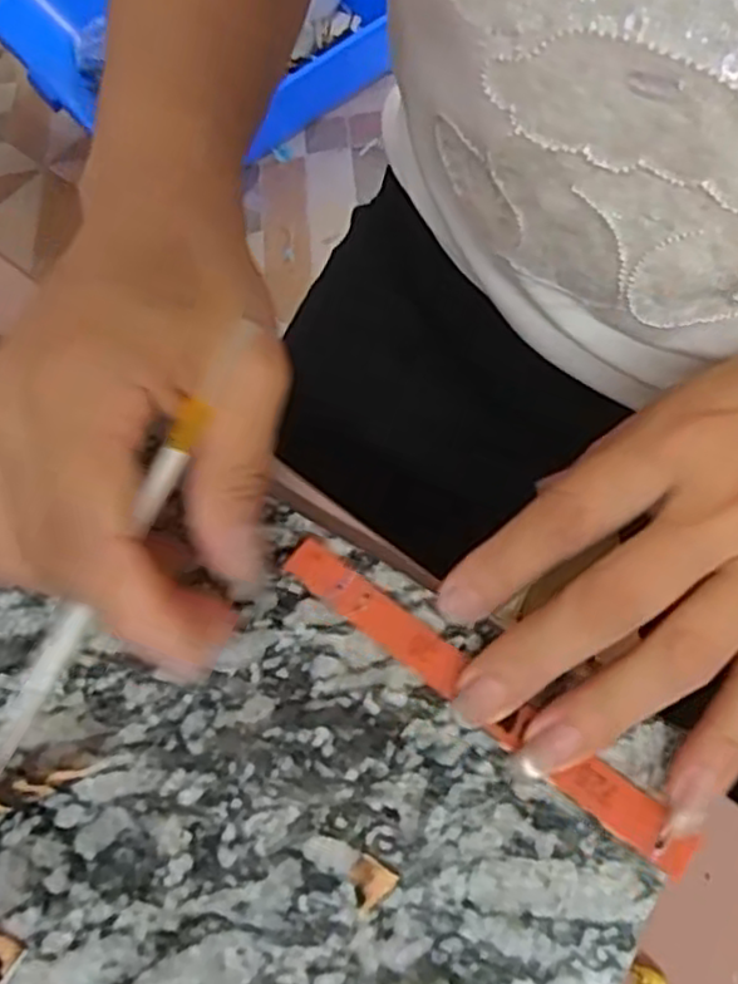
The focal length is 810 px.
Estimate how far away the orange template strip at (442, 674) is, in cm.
21.9
